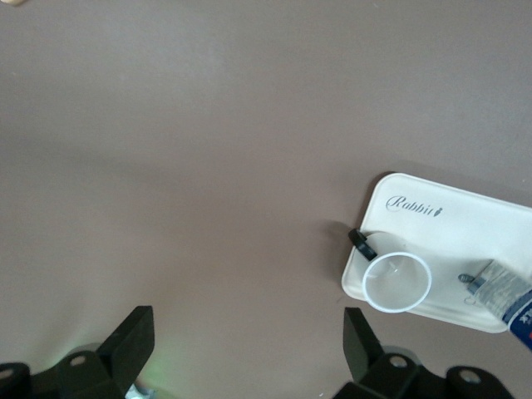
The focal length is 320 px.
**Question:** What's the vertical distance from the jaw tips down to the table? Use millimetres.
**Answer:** 354

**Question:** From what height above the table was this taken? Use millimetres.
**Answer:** 494

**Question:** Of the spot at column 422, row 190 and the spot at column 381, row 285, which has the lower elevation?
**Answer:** spot at column 422, row 190

